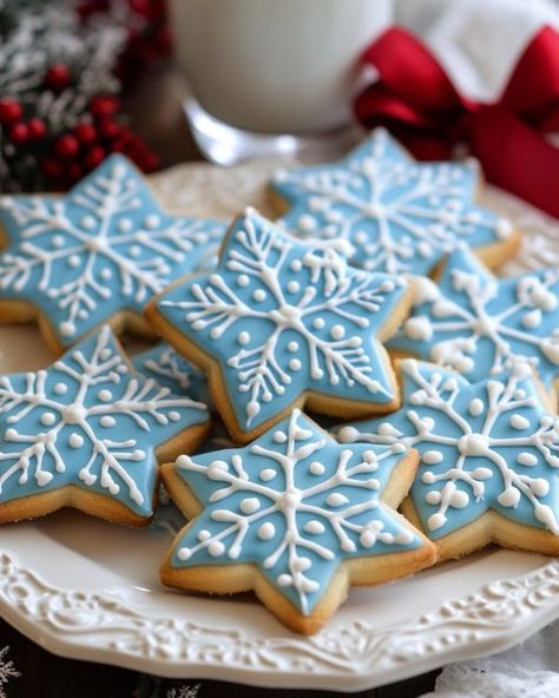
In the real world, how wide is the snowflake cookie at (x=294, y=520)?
7.5 cm
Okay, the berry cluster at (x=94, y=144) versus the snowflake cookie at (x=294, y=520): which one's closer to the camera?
the snowflake cookie
